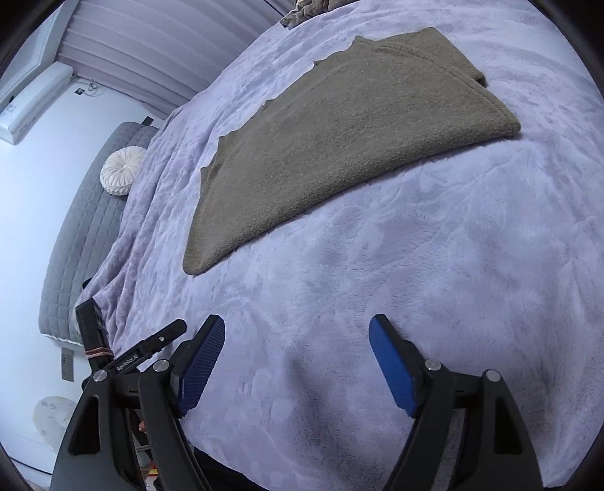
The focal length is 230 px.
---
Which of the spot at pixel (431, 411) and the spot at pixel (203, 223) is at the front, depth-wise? The spot at pixel (431, 411).
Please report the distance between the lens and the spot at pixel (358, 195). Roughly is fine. Around 6 inches.
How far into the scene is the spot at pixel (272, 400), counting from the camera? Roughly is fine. Around 6 inches.
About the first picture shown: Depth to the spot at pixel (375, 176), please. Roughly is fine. Around 6 inches.
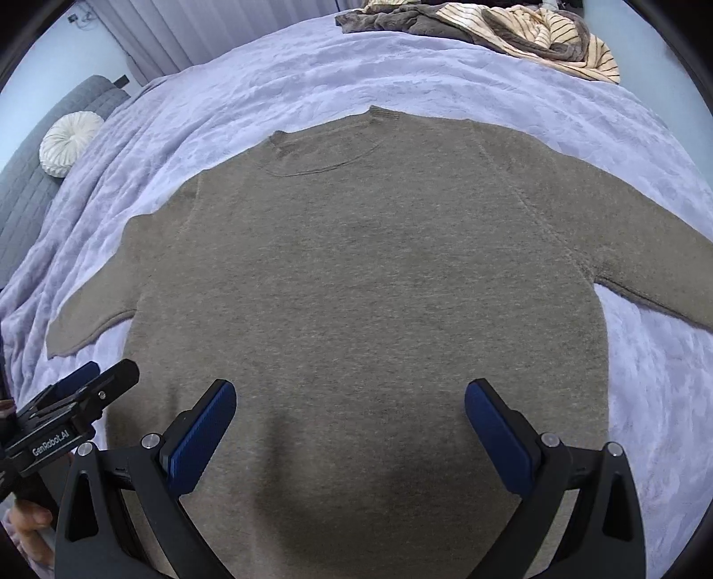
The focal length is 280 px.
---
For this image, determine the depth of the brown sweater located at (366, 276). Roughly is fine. Around 7 inches.
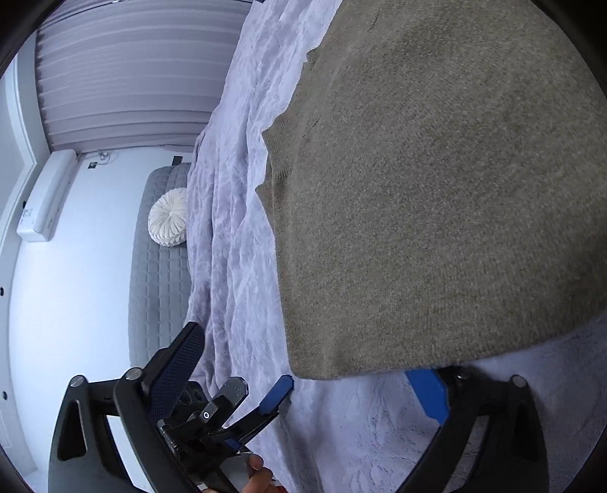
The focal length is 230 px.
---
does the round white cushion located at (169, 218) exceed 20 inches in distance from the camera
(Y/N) Y.
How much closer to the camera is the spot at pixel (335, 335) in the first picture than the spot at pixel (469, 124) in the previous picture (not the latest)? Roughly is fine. 4 inches.
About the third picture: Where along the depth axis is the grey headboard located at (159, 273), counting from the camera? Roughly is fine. Around 44 inches.
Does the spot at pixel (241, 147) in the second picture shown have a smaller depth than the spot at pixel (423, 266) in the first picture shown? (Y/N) N.
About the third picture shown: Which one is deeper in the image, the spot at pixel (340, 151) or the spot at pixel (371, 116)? The spot at pixel (340, 151).
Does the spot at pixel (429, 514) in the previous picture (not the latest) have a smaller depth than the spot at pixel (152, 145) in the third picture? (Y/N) Y.
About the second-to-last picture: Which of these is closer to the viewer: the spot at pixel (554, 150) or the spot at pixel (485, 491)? The spot at pixel (485, 491).
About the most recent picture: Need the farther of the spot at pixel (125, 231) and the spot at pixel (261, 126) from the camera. The spot at pixel (125, 231).
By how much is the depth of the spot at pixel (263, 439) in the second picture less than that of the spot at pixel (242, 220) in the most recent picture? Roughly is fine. 14 inches.
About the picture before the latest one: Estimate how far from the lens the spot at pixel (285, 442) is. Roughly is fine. Around 6 inches.
